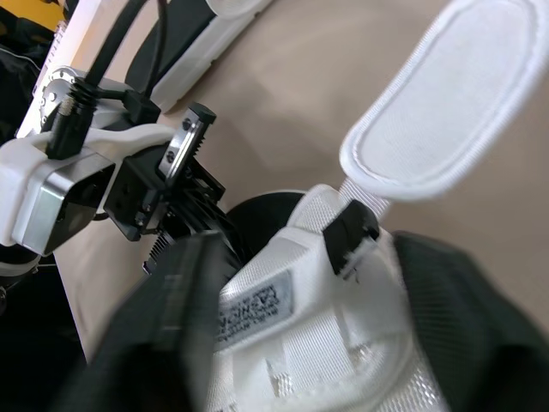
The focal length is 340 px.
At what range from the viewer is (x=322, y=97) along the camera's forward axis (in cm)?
19.3

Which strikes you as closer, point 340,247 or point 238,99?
point 340,247

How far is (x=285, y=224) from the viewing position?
0.600ft

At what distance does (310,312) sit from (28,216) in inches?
4.50

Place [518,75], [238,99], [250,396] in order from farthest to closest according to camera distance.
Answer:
[238,99] → [250,396] → [518,75]

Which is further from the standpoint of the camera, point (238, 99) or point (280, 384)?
point (238, 99)

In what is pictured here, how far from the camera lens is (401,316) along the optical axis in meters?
0.09

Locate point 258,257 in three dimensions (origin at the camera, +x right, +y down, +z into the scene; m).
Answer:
(-0.006, 0.020, 0.130)

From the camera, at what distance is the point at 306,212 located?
13.9 centimetres

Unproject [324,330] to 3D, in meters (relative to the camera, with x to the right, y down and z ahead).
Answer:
(0.016, 0.038, 0.101)

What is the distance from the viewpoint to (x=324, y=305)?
0.333 feet

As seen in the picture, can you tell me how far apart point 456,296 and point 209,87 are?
0.25 meters

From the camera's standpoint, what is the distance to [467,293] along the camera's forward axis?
6.8 cm

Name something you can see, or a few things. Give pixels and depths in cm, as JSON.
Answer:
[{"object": "raised strap", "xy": [446, 95], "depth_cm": 9.6}]

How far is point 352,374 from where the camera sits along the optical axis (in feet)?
0.32

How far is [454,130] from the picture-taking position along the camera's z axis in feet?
0.30

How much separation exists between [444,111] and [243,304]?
0.09 meters

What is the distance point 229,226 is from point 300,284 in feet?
0.26
